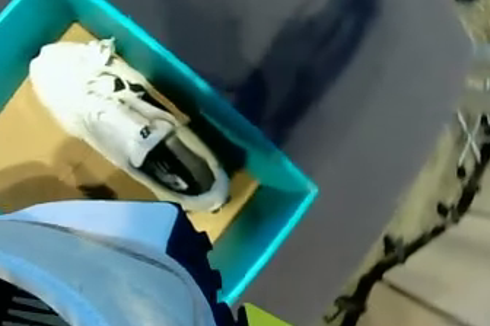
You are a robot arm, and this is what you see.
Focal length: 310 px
Width-wise, the white sneaker at pixel (96, 96) comes in at 7.6 cm.
The segment joining the teal shoebox at pixel (54, 5) and the white sneaker at pixel (96, 96) has a length of 14.1 cm.
